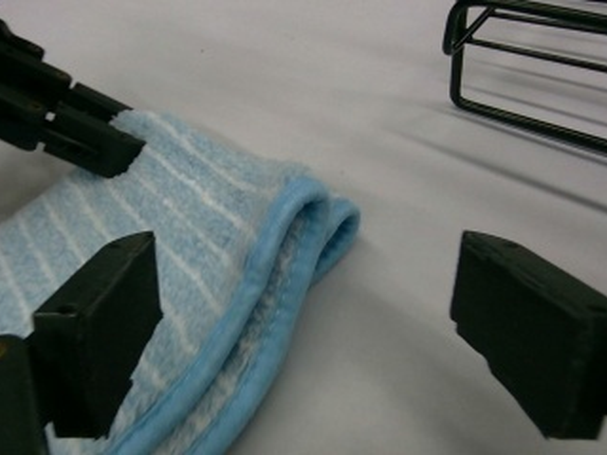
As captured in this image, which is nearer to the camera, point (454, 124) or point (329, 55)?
point (454, 124)

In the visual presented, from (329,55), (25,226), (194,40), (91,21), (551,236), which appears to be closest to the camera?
(551,236)

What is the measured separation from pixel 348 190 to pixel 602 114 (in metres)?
0.103

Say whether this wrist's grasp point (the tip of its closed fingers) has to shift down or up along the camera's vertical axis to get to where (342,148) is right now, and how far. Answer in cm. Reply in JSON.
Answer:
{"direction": "up", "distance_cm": 4.2}

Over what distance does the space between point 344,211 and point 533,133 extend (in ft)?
0.295

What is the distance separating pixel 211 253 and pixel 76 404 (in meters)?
0.084

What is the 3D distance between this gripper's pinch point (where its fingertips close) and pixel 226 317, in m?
0.031

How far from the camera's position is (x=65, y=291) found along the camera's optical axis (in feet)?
0.224

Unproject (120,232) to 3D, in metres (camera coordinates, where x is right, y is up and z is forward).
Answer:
(-0.076, -0.002, 0.166)

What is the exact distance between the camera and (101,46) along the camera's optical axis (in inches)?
11.75

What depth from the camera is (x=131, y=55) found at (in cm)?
28.1

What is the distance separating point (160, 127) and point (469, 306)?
0.495 ft

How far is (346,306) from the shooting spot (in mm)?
146

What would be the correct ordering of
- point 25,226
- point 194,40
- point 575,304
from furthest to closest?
point 194,40 > point 25,226 > point 575,304

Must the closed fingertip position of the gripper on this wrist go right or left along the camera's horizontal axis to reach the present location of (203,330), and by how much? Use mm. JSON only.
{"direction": "left", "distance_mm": 30}

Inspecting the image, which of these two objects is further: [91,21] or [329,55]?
[91,21]

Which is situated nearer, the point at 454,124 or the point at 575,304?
the point at 575,304

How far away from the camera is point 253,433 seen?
0.128 meters

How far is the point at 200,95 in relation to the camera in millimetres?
236

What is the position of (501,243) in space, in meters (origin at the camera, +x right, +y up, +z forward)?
(0.041, -0.003, 0.089)

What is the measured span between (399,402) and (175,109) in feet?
0.628

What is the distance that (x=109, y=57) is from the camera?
28.6cm

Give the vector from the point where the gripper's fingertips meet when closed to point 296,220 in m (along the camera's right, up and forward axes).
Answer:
(-0.001, 0.008, 0.013)

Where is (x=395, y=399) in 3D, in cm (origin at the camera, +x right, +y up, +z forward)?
(2.7, -5.2, 12.7)

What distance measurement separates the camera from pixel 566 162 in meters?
0.162

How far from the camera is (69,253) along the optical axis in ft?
0.542
